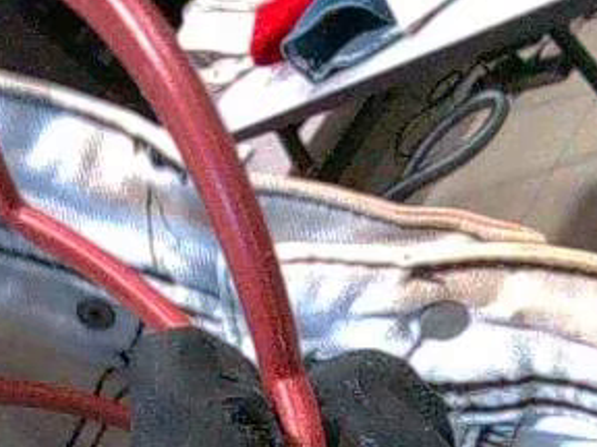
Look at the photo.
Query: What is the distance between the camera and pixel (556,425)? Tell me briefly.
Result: Roughly 11.2 cm from the viewpoint.
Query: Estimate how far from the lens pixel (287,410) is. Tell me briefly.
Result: Roughly 8.0 cm.
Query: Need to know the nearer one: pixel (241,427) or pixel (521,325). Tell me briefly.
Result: Pixel (241,427).
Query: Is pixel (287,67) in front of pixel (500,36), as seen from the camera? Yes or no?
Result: No.
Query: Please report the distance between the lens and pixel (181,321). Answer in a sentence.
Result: The camera is 10.2 cm from pixel (181,321).
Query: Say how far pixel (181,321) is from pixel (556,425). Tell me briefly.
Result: Roughly 5.2 cm.
